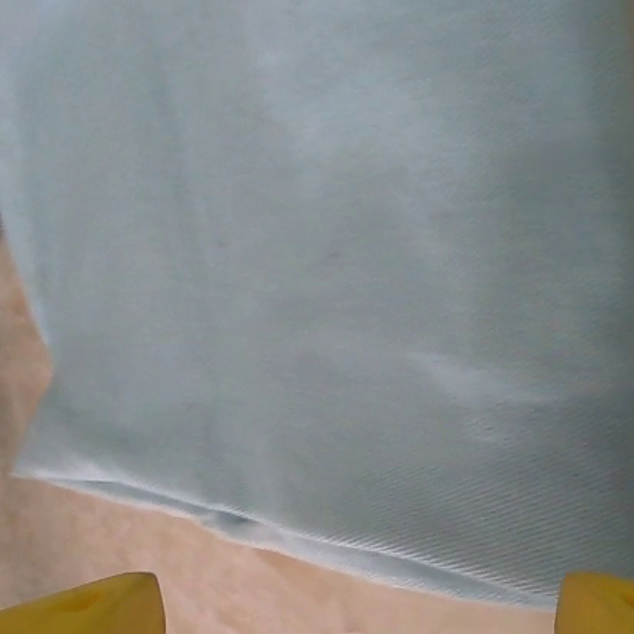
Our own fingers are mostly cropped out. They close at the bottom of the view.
<question>Measured only along the gripper's pointing direction, how far away from the fingertips is the trousers @ (343, 261)?
A: 16 mm B: 112 mm C: 31 mm D: 59 mm</question>
<answer>B</answer>
<question>Side offset from my fingertips to the trousers @ (343, 261)?</question>
<answer>left 4 mm</answer>
<question>How much up or down, in gripper terms, separates the jaws' aim from the trousers @ (343, 261)?
A: up 23 mm B: down 23 mm</question>
<answer>A</answer>
